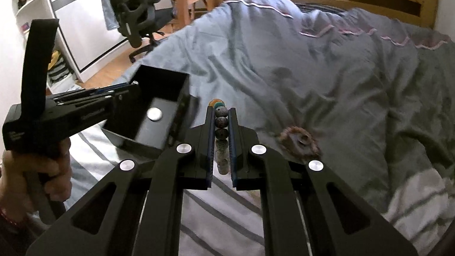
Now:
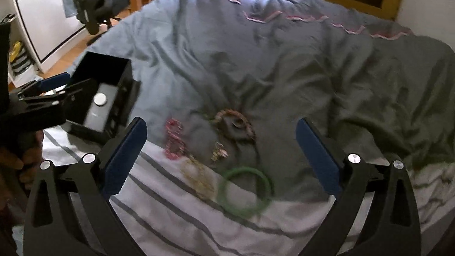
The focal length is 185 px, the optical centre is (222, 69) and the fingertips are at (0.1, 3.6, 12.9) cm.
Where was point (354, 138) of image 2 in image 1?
[410, 151]
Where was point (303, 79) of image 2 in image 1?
[364, 94]
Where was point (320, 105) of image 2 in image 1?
[381, 119]
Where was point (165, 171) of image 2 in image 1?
[229, 190]
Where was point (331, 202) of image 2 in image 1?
[390, 213]
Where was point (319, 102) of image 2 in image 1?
[380, 117]
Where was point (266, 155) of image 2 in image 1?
[331, 170]
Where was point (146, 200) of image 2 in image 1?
[206, 219]
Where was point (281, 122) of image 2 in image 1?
[346, 138]
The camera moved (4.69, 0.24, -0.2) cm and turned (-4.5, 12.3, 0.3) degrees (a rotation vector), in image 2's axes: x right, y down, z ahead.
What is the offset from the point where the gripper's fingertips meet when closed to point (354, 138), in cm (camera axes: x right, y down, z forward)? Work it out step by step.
Match in image 1: (410, 151)
Lens distortion: too large to triangulate
Depth by eye ~ 22.1 cm
Right of the camera ~ 21.0 cm
Down from the camera ~ 11.0 cm
Offset = (right, down, depth) - fingertips = (21.0, 11.0, 22.1) - (0.1, 3.6, 12.9) = (20.9, 7.4, 9.2) cm
Would the fingertips close on that exact spot? no
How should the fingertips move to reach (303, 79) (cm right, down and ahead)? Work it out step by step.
Match in image 1: (364, 94)
Lens distortion: too large to triangulate
Depth by eye ~ 28.9 cm
Right of the camera ~ 13.6 cm
Down from the camera ~ 1.7 cm
Offset = (right, down, depth) - fingertips = (13.6, 1.7, 28.9) - (0.1, 3.6, 12.9) = (13.5, -1.9, 16.0) cm
Would the fingertips close on that exact spot? no
